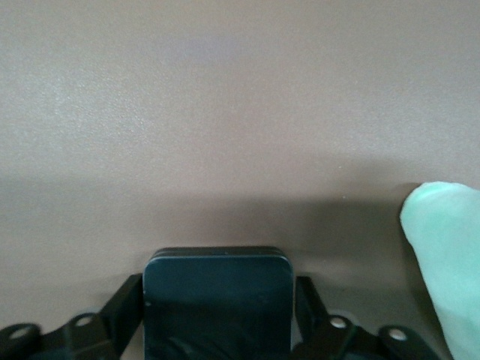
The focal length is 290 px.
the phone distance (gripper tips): 3.0 cm
